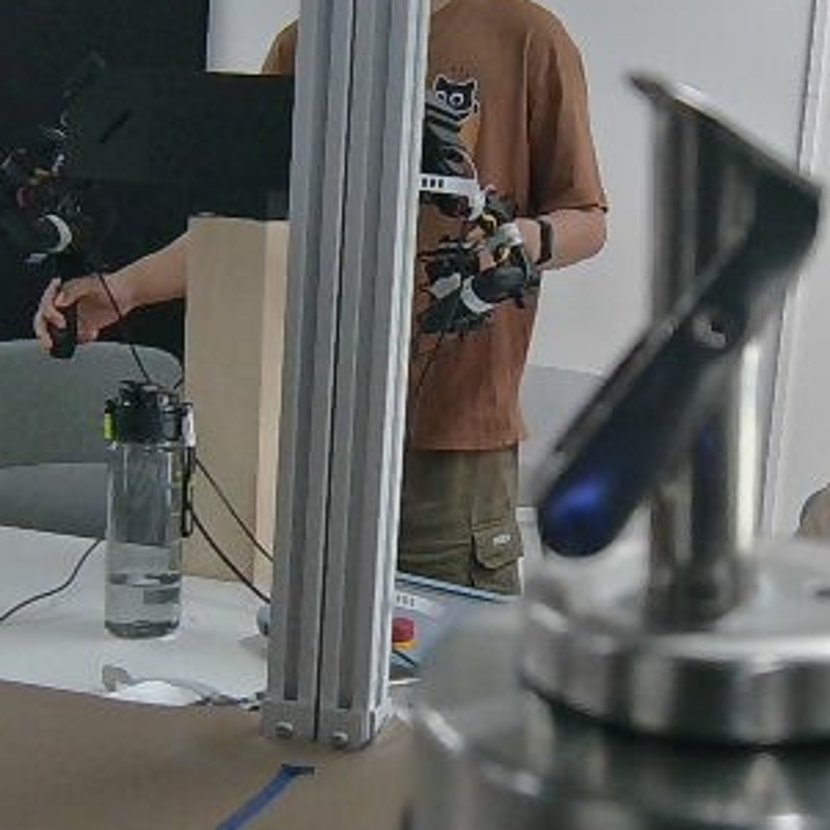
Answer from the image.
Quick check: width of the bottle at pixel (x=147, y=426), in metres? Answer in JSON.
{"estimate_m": 0.07}
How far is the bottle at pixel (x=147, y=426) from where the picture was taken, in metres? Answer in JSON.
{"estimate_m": 1.17}
